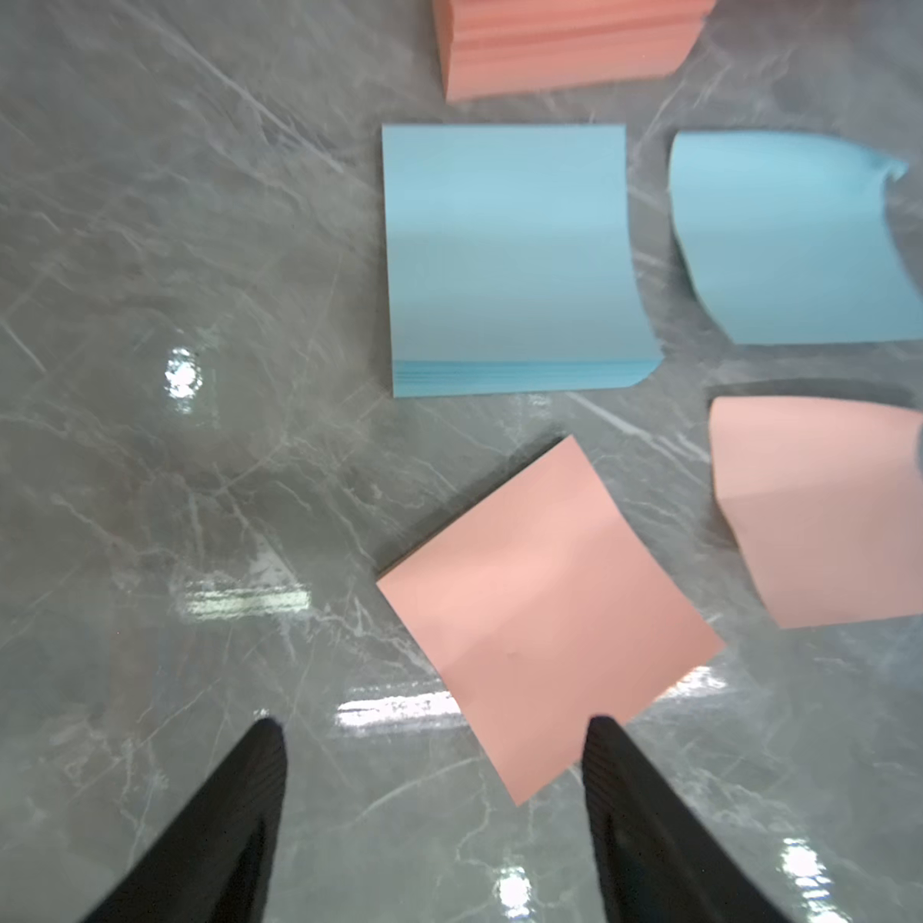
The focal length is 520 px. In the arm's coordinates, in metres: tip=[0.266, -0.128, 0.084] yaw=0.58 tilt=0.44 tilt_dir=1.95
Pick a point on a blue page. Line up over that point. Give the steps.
Blue page: pixel (794, 264)
Spot straight below the gripper: (417, 615)
Gap right in the image ≈ 0.125 m
Gap up in the image ≈ 0.106 m
Image right, in the arm's axes = (cos(yaw), sin(yaw)) = (cos(0.58), sin(0.58)) = (0.836, 0.548)
Image up, in the arm's axes = (-sin(yaw), cos(yaw)) = (-0.548, 0.836)
Move = gap right × image right + gap up × image up = 0.125 × (0.836, 0.548) + 0.106 × (-0.548, 0.836) = (0.046, 0.157) m
Goal = tip + move = (0.266, -0.128) + (0.046, 0.157) = (0.312, 0.029) m
Length of the move = √(0.046² + 0.157²) = 0.164 m
Lined up before the move (within 0.02 m)? 0.164 ≥ 0.02, so no
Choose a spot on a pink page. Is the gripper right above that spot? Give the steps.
Pink page: pixel (554, 623)
Spot straight below the gripper: (417, 615)
Gap right in the image ≈ 0.043 m
Gap up in the image ≈ -0.003 m
Image right, in the arm's axes = (cos(yaw), sin(yaw)) = (cos(0.58), sin(0.58)) = (0.836, 0.548)
Image up, in the arm's axes = (-sin(yaw), cos(yaw)) = (-0.548, 0.836)
Move = gap right × image right + gap up × image up = 0.043 × (0.836, 0.548) + (-0.003) × (-0.548, 0.836) = (0.038, 0.021) m
Goal = tip + move = (0.266, -0.128) + (0.038, 0.021) = (0.304, -0.107) m
Length of the move = √(0.038² + 0.021²) = 0.043 m
Lined up (within 0.02 m)? 0.043 ≥ 0.02, so no
